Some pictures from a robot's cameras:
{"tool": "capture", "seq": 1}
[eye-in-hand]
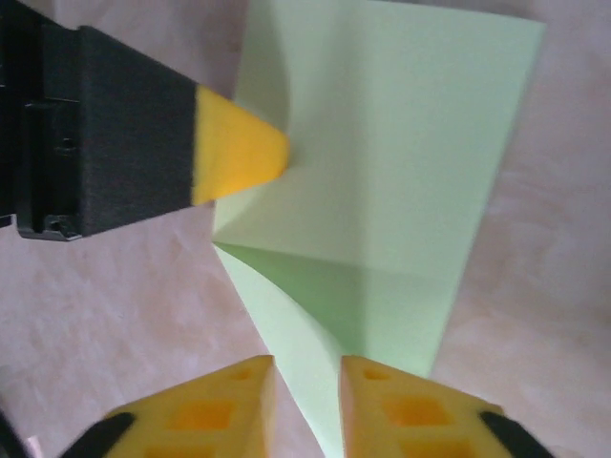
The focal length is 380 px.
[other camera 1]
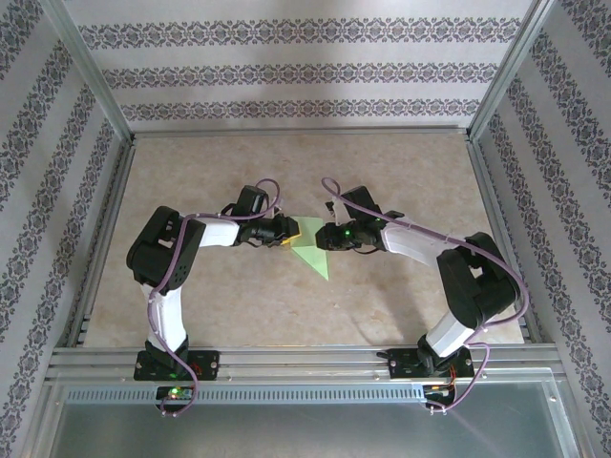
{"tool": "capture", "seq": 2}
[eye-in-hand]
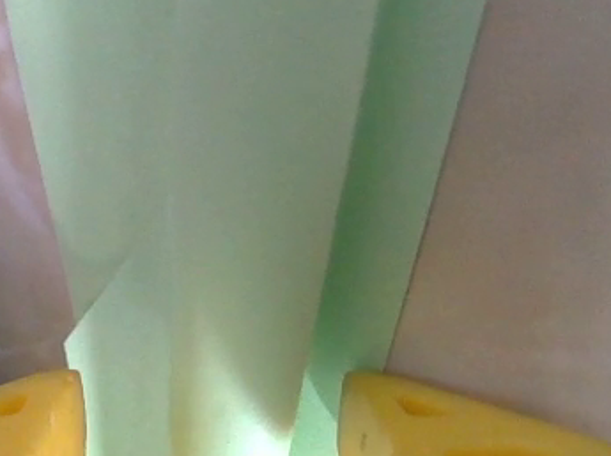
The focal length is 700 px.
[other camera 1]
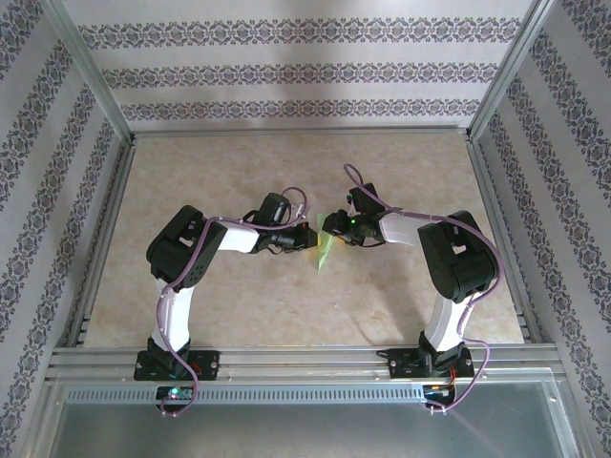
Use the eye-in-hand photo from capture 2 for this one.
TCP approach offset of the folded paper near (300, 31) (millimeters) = 13
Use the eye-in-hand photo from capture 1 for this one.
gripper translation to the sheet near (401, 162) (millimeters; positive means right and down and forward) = (+36, -35, +70)
